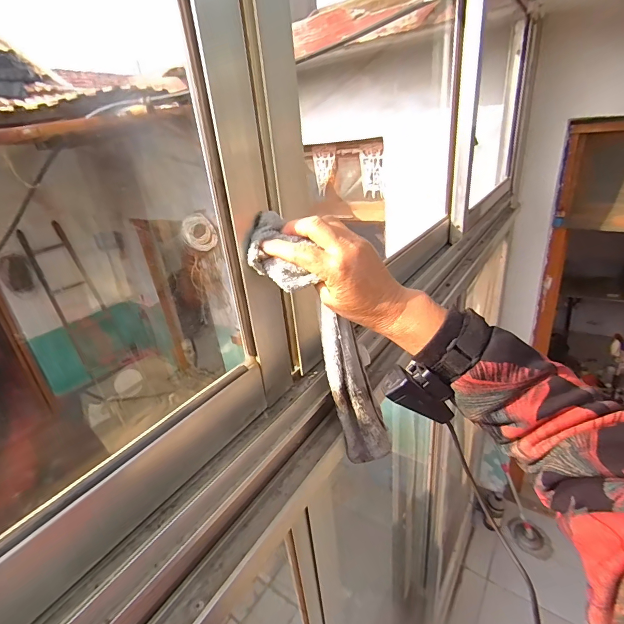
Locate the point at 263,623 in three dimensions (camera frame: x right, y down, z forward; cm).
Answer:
(-24.7, 159.0, 189.6)

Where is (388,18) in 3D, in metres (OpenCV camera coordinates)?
(0.260, -0.995, 1.257)

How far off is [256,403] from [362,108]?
1.70 m

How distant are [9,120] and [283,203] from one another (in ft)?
5.86

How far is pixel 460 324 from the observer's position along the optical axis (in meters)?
0.34

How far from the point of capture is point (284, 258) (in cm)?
35.7

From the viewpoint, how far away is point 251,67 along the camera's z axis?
360mm

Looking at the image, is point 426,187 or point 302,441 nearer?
point 302,441

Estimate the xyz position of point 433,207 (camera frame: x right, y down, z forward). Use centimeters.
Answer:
(55.9, -48.3, 171.0)

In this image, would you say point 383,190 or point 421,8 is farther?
point 383,190

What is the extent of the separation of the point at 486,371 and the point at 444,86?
2.430ft

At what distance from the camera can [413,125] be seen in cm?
159.2

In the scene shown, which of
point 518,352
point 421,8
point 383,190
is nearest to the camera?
point 518,352

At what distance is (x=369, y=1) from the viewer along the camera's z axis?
1723 mm

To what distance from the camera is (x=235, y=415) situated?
0.40m

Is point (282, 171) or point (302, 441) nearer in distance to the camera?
point (282, 171)

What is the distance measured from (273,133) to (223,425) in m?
0.30

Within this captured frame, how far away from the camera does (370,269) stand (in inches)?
13.57

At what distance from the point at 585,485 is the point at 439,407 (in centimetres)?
12.6

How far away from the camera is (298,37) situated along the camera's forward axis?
4.909ft

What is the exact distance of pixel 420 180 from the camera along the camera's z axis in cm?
169.8

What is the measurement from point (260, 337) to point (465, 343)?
0.688ft

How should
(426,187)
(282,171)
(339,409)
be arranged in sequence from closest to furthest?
(282,171) → (339,409) → (426,187)
